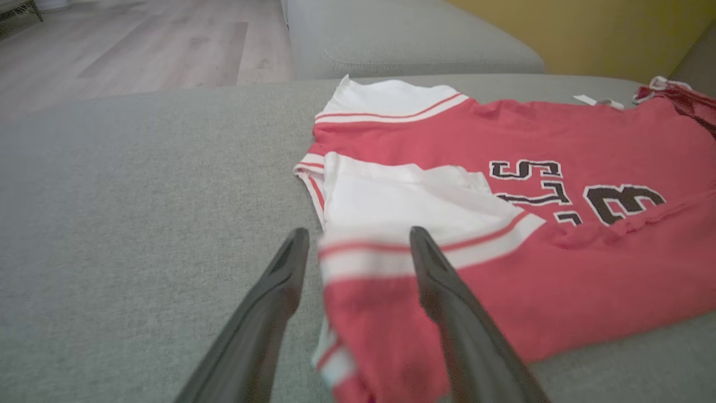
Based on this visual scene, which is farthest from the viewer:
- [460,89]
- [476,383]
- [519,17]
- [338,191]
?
[519,17]

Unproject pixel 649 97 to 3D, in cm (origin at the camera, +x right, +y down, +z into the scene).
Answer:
(39.8, -15.8, 34.9)

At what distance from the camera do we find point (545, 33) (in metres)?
0.666

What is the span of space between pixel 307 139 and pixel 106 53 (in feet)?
6.133

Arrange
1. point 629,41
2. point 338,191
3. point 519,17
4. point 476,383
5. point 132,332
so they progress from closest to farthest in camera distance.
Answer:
point 476,383 < point 132,332 < point 338,191 < point 629,41 < point 519,17

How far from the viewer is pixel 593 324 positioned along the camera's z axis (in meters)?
0.138

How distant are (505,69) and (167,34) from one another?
195.0 centimetres

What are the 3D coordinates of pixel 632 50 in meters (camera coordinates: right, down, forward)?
(0.606, -0.360, 0.561)

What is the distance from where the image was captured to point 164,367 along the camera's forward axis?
122mm

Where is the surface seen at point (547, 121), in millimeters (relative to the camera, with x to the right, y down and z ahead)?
(194, -94, 274)

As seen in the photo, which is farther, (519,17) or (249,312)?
(519,17)

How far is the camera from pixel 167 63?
4.236ft

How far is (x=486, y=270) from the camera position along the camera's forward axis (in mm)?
152

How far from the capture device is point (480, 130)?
0.252 m

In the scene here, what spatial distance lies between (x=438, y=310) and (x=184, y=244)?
6.03 inches

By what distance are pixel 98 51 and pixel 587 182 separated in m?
2.123

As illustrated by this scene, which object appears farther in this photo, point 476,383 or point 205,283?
point 205,283

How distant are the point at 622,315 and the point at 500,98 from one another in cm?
26.8

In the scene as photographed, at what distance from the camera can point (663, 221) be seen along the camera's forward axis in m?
0.192

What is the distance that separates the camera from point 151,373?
12.0 centimetres

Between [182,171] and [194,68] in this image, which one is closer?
[182,171]

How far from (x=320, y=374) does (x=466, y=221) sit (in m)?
0.121

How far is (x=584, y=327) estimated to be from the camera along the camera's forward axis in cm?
13.7
